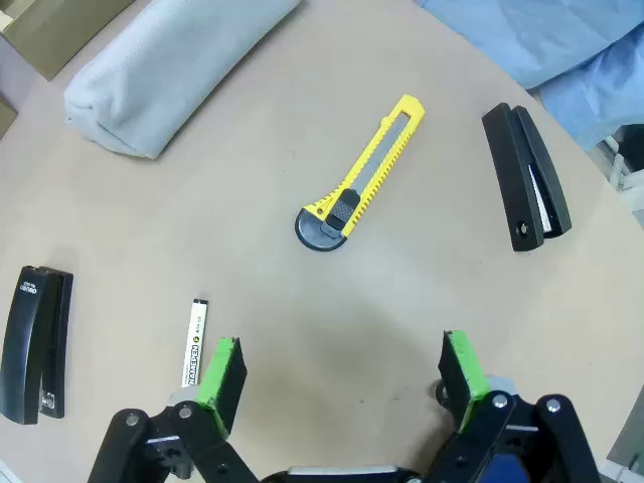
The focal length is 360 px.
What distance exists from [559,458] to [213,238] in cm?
23.2

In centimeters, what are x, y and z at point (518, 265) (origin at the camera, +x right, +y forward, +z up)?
(16.3, 27.0, -1.4)

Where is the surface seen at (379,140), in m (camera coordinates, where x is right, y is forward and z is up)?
(0.043, 0.261, 0.081)

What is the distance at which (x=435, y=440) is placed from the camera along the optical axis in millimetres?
246

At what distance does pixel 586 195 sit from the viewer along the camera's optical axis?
0.950ft

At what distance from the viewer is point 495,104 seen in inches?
11.27

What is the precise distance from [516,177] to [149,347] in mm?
308

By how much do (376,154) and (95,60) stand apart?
0.699ft

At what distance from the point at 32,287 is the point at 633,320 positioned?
54.5 centimetres

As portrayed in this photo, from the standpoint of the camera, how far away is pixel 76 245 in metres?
0.232

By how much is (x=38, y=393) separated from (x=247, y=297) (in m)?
0.174

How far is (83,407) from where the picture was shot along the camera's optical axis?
21.7 cm

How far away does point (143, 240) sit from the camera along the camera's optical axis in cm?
23.8

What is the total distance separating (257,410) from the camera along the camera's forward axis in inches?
9.21

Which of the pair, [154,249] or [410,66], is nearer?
[154,249]

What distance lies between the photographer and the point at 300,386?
0.240 metres

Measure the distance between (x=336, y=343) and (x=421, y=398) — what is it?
0.259 feet

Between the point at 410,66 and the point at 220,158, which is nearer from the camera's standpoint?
the point at 220,158

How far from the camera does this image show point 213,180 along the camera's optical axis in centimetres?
25.0

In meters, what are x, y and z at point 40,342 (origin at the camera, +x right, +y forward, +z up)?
(-0.193, 0.189, -0.065)

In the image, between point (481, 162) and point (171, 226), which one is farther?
point (481, 162)
